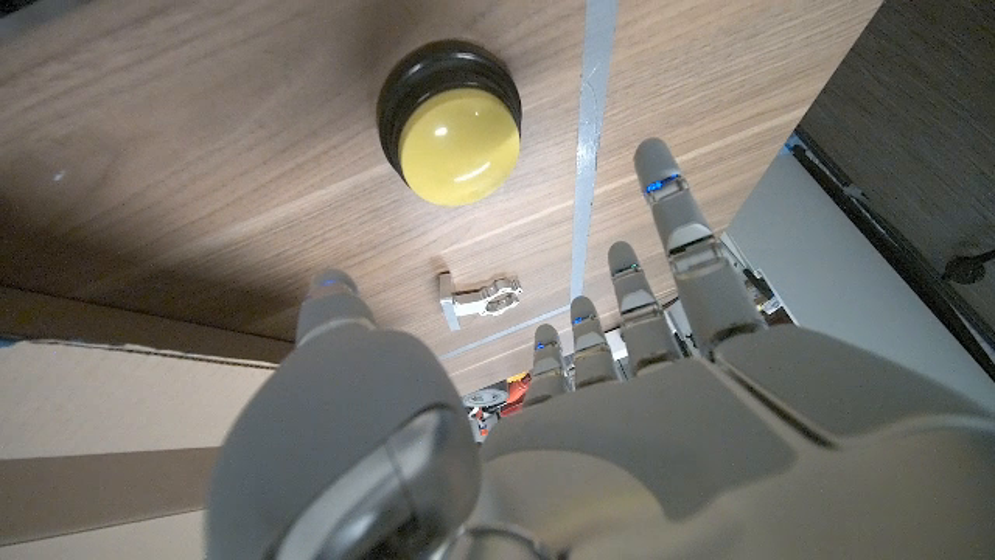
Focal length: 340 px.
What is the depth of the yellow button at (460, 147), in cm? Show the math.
Real span: about 6.9 cm
Edge pixels: (400, 147), (518, 147)
Span in pixels = 518 - 400 = 118 px
Depth = focal length * real span / span in pixels = 340 * 6.9 / 118 = 19.9 cm
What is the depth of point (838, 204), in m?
1.56
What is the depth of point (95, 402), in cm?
18.2
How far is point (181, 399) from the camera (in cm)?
20.9
